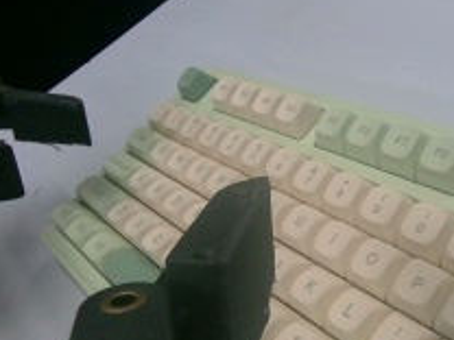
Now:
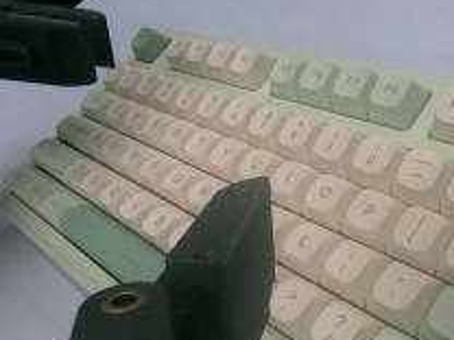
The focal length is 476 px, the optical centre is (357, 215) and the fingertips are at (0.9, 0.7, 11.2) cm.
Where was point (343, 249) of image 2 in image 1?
[391, 323]
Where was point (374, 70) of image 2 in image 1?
[424, 131]
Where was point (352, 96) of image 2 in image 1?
[401, 157]
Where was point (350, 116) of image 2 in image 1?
[397, 175]
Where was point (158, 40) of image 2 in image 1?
[204, 80]
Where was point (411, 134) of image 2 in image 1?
out of view
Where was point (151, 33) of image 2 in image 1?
[197, 73]
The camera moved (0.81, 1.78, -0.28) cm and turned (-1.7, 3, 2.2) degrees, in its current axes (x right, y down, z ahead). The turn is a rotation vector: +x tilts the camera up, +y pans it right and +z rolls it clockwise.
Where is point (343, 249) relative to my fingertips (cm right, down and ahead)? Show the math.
In image 1: (391, 323)
Lens distortion: small
Without the rotation = (391, 323) rotated by (1.7, -3, -2.2) degrees = (370, 307)
Shift in y = 307 − 249 = 58 px
Pixels from centre = 307 − 215 = 92 px
Depth = (focal length × move down − pixels from centre × move ahead) ÷ shift = (476 × 1.78 − 92 × (-0.28)) ÷ 58 = (847.28 − (-25.76)) ÷ 58 = 873.04 ÷ 58 = 15.1 cm
Right of the camera = (x − centre x) × depth ÷ focal length = (343 − 357) × 15.1 ÷ 476 = -0.4 cm
Down from the camera = (y − centre y) × depth ÷ focal length = (249 − 215) × 15.1 ÷ 476 = 1.1 cm
Offset = (right, down, depth) − fingertips = (-0.4, 1.1, 15.1) − (0.9, 0.7, 11.2) = (-1.3, 0.4, 3.9) cm
Between the fingers? no
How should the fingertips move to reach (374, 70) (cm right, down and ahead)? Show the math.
In image 1: (424, 131)
Lens distortion: small
Without the rotation = (424, 131) rotated by (1.7, -3, -2.2) degrees = (396, 115)
Shift in y = 115 − 70 = 45 px
Pixels from centre = 115 − 215 = -100 px
Depth = (focal length × move down − pixels from centre × move ahead) ÷ shift = (476 × 1.78 − (-100) × (-0.28)) ÷ 45 = (847.28 − 28) ÷ 45 = 819.28 ÷ 45 = 18.2 cm
Right of the camera = (x − centre x) × depth ÷ focal length = (374 − 357) × 18.2 ÷ 476 = 0.6 cm
Down from the camera = (y − centre y) × depth ÷ focal length = (70 − 215) × 18.2 ÷ 476 = -5.5 cm
Offset = (right, down, depth) − fingertips = (0.6, -5.5, 18.2) − (0.9, 0.7, 11.2) = (-0.3, -6.2, 7.0) cm
Between the fingers? no
